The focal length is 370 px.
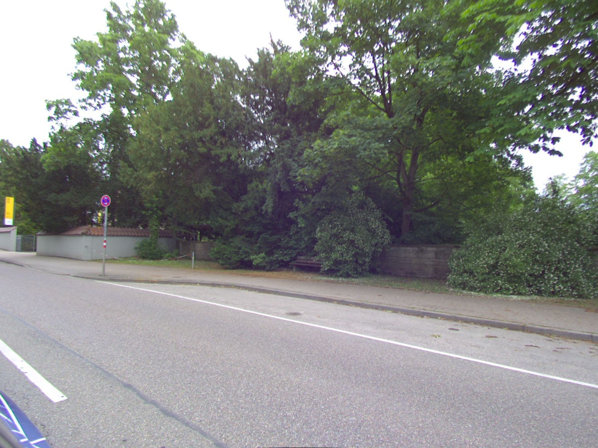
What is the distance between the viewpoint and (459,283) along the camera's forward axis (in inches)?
437

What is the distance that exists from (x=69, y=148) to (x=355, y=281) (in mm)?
19268

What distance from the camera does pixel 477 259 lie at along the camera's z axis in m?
10.6

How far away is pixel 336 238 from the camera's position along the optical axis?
557 inches

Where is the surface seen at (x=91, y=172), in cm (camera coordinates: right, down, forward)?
(-1444, -349, 2619)

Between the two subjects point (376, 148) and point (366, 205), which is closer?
point (376, 148)

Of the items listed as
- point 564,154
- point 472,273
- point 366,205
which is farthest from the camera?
point 366,205

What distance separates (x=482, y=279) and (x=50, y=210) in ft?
79.9

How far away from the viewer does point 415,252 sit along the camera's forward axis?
582 inches

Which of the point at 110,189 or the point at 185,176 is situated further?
the point at 110,189

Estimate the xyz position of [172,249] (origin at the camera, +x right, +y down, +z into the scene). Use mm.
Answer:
(-8735, 1756, 25900)

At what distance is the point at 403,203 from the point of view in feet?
52.4

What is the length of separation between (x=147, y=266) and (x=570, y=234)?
1799cm

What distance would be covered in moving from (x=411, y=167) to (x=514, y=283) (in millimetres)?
9459

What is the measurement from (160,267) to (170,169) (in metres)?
5.23

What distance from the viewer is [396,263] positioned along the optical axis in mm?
15293

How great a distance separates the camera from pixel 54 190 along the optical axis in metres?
22.4

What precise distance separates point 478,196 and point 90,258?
71.5 feet

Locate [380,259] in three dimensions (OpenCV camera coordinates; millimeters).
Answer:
(3464, 1451, 15816)

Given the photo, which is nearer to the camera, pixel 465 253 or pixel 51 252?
pixel 465 253

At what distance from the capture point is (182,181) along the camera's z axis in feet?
54.9

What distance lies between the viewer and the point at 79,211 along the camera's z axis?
85.0 feet

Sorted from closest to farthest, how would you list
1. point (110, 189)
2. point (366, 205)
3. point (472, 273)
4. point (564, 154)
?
1. point (564, 154)
2. point (472, 273)
3. point (366, 205)
4. point (110, 189)
